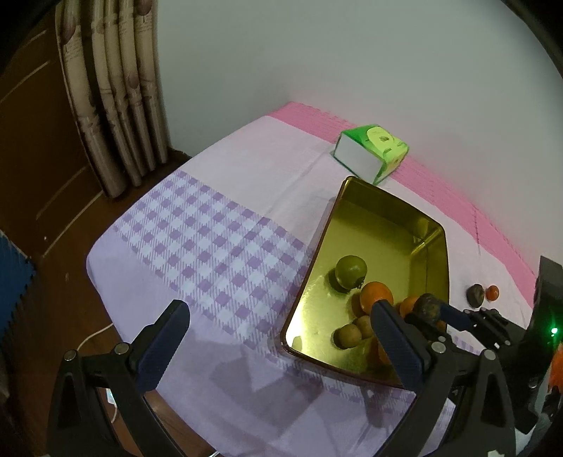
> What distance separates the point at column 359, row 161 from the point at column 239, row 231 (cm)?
23.6 cm or so.
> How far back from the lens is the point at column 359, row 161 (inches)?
Approximately 13.3 in.
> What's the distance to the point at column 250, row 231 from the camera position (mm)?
It's 260 mm away.
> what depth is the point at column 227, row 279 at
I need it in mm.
Around 225 mm.
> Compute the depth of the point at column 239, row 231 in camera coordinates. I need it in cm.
The point at column 239, row 231 sits about 25.9 cm away.
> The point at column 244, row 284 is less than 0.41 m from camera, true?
yes
